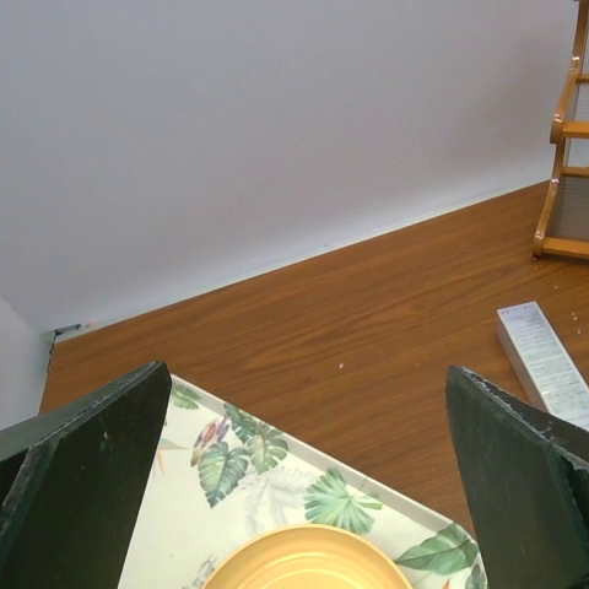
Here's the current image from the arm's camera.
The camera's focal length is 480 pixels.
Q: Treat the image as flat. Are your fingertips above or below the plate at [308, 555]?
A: above
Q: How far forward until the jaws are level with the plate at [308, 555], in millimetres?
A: 25 mm
